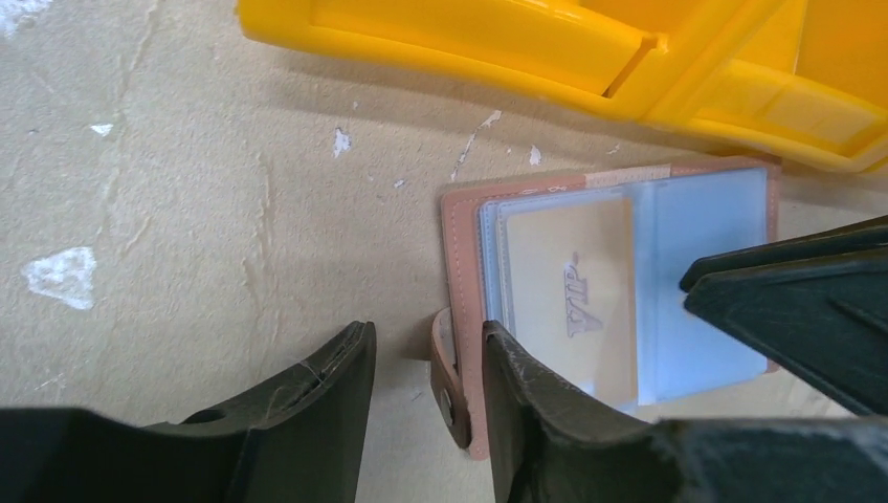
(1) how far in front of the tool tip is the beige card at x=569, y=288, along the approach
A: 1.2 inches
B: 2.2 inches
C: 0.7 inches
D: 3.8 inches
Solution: A
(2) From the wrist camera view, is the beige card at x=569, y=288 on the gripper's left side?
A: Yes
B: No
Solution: B
